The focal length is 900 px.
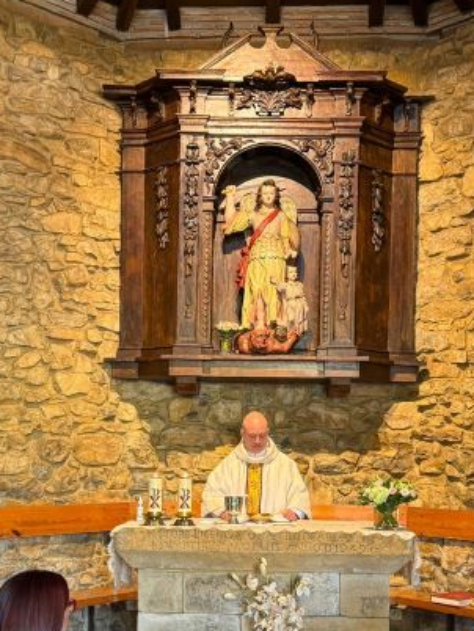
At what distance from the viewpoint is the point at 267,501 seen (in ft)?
20.6

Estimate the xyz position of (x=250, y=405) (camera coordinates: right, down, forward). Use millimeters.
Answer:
(119, 810, 8041)

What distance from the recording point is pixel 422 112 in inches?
319

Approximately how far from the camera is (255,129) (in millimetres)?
7728

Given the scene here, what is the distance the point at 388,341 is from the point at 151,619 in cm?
359

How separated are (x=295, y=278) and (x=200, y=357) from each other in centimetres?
108

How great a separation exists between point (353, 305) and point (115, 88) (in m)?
2.75

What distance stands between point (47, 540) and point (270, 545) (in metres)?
2.91

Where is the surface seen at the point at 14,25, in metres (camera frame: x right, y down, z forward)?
(-1.81, -2.33, 7.71)

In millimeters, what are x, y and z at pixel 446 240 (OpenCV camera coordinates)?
(1775, -616, 7811)

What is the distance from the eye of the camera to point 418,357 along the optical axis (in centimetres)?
776

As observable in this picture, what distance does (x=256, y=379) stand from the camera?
776cm

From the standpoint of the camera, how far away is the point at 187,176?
772 cm

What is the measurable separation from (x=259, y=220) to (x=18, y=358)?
231 centimetres

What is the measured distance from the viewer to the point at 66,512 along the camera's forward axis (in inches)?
290

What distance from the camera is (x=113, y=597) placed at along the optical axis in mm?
7005

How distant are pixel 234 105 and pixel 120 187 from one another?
48.5 inches

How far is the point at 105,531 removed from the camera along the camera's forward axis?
7.55m
